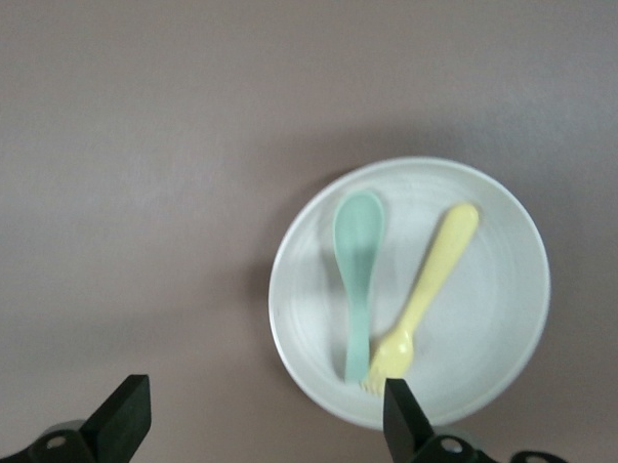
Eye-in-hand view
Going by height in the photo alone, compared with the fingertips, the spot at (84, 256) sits higher.
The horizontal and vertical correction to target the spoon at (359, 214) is 0.055 meters right and 0.077 meters up.
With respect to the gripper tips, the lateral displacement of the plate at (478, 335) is 0.152 meters right.
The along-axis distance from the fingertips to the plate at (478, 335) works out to 0.139 meters.
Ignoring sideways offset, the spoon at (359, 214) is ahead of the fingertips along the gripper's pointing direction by 0.111 meters.
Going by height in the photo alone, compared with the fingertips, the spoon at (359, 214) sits higher.
